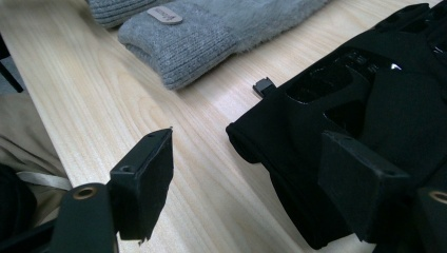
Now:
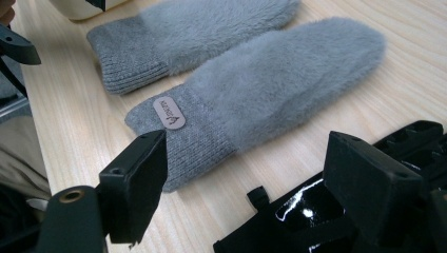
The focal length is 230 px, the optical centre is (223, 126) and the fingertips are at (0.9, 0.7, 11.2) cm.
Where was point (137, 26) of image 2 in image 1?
out of view
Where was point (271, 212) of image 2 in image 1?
[279, 92]
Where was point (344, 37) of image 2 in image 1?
out of view
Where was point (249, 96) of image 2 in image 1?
out of view
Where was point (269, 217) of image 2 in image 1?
[278, 97]
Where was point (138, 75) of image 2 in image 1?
[127, 2]
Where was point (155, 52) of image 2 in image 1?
out of view
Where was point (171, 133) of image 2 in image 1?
[169, 26]
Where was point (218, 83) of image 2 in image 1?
out of view
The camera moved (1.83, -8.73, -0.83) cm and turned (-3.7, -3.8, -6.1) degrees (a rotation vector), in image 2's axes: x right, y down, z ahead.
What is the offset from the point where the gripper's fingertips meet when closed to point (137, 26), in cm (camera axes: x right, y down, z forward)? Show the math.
Same point in image 1: out of view, so can't triangulate
Depth by eye ≈ 23.6 cm
Right of the camera = (x − centre x) × depth ÷ focal length = (137 − 223) × 23.6 ÷ 230 = -8.8 cm
Down from the camera = (y − centre y) × depth ÷ focal length = (26 − 126) × 23.6 ÷ 230 = -10.3 cm
Offset = (right, down, depth) − fingertips = (-8.8, -10.3, 23.6) − (0.9, 0.7, 11.2) = (-9.7, -11.0, 12.4) cm
Between the fingers? no
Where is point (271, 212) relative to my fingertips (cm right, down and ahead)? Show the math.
Same point in image 1: (279, 92)
Lens distortion: small
Without the rotation = (279, 92) rotated by (3.7, 3.8, 6.1) degrees = (300, 83)
Parallax in y = 83 − 212 = -129 px
Pixels from centre = 83 − 126 = -43 px
Depth = (focal length × move down − pixels from centre × move ahead) ÷ parallax = (230 × (-8.73) − (-43) × (-0.83)) ÷ (-129) = (-2007.9 − 35.69) ÷ (-129) = -2043.59 ÷ (-129) = 15.8 cm
Right of the camera = (x − centre x) × depth ÷ focal length = (271 − 223) × 15.8 ÷ 230 = 3.3 cm
Down from the camera = (y − centre y) × depth ÷ focal length = (212 − 126) × 15.8 ÷ 230 = 5.9 cm
Offset = (right, down, depth) − fingertips = (3.3, 5.9, 15.8) − (0.9, 0.7, 11.2) = (2.4, 5.2, 4.6) cm
Between the fingers? no
